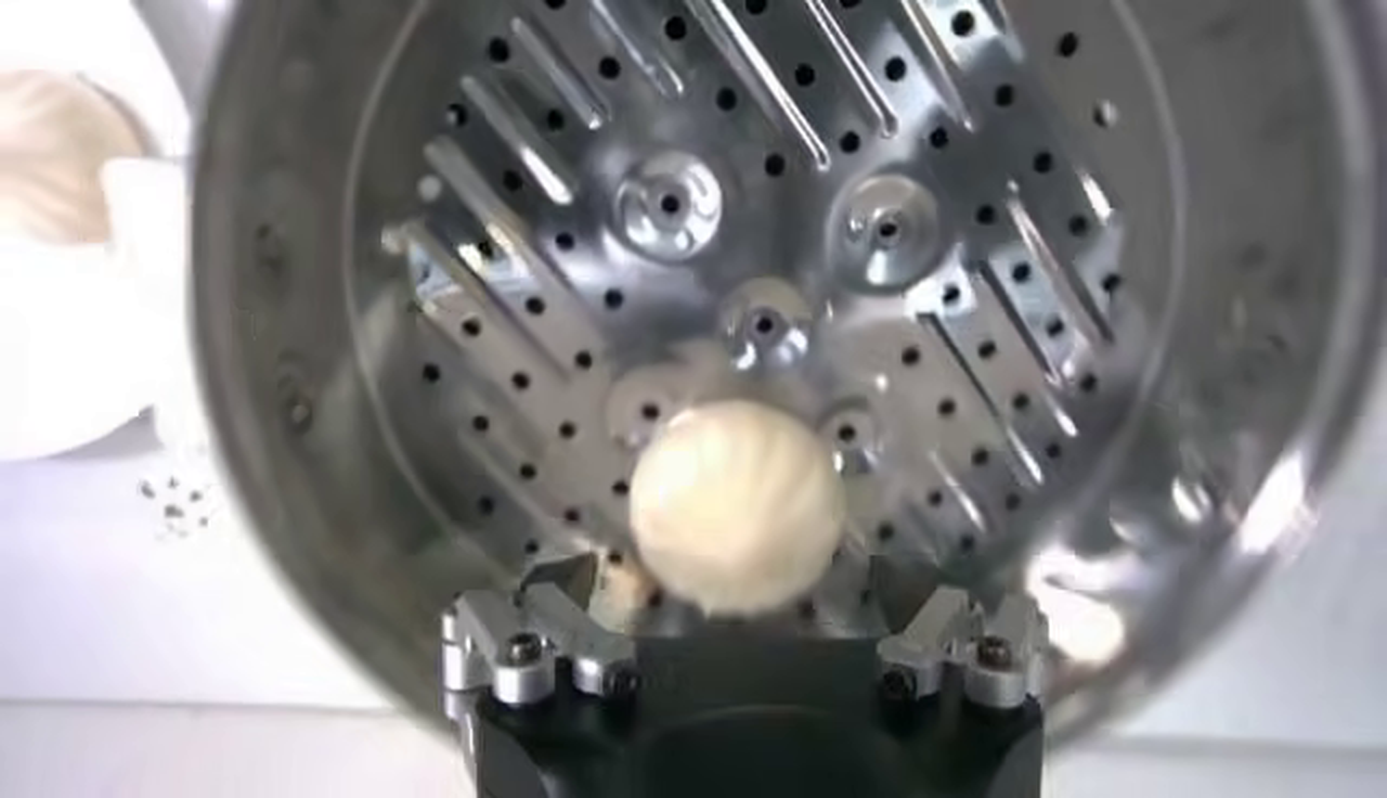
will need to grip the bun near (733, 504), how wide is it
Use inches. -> 2.8
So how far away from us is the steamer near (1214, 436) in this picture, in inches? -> 8.7
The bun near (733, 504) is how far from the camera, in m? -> 0.229
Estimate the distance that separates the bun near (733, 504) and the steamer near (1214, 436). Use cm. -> 15.0
